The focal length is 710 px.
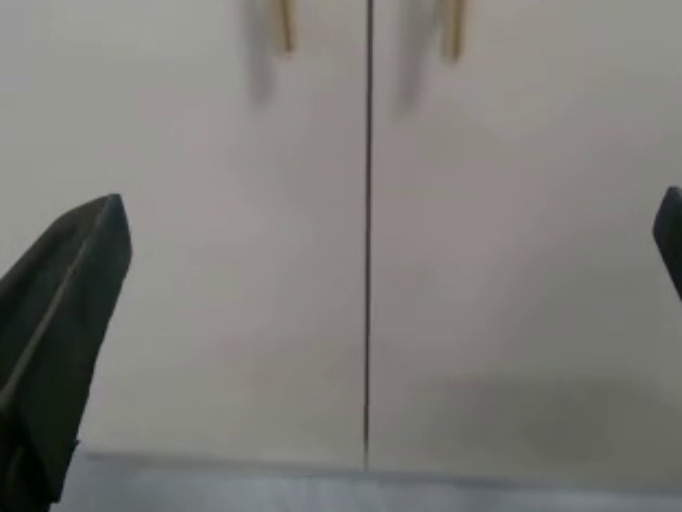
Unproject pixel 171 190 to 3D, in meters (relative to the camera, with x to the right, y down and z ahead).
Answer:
(-0.104, -0.040, 0.433)

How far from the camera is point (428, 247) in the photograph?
460 millimetres

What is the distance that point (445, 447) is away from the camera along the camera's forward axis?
0.654 metres

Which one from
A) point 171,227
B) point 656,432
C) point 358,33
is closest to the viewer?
point 358,33

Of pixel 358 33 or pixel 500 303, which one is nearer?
pixel 358 33

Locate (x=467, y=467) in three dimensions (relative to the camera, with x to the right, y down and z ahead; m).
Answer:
(0.119, 0.200, 0.677)

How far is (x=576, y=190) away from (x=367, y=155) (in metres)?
0.126

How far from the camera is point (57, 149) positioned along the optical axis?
0.414m

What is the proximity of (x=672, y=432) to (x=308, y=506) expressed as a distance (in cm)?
40.7

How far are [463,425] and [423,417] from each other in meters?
0.038

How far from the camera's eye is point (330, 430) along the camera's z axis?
25.03 inches

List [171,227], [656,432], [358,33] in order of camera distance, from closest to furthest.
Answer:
[358,33] → [171,227] → [656,432]

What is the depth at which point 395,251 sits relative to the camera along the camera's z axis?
0.463 m

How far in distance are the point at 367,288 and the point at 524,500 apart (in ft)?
1.498

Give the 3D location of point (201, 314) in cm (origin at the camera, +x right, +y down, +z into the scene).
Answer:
(-10.2, 4.2, 52.1)

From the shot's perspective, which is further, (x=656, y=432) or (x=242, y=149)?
(x=656, y=432)

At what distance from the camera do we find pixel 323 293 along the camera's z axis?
1.634 ft

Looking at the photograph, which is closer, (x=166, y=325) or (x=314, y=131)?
(x=314, y=131)

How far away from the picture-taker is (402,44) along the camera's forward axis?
0.353 meters

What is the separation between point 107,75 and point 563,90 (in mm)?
239

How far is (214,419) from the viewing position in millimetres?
631

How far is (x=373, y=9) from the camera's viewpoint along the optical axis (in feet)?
1.115

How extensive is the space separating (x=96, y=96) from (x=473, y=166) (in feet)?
0.700
